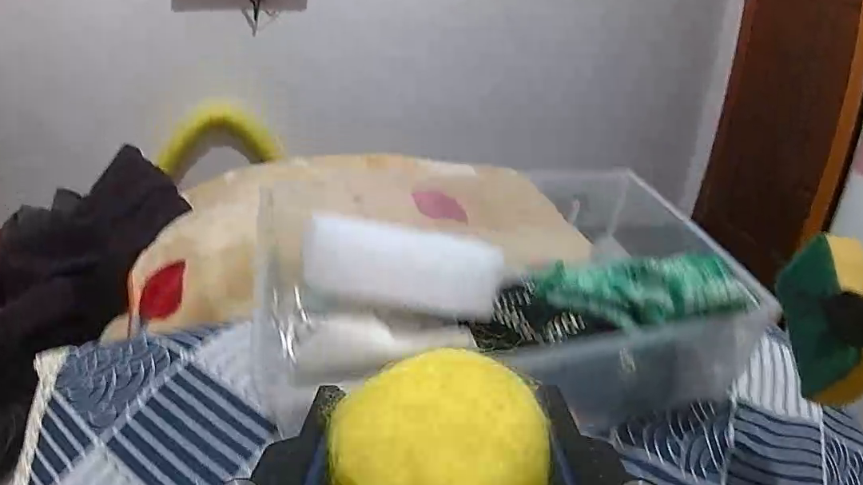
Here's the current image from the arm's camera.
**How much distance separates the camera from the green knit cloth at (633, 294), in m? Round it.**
0.23 m

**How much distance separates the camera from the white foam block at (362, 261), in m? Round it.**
0.18 m

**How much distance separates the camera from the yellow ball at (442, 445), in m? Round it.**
0.08 m

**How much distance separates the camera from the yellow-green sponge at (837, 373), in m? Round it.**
0.14 m

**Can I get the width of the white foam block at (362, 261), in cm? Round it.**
3 cm

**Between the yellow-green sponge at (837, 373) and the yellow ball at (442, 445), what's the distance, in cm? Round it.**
16 cm

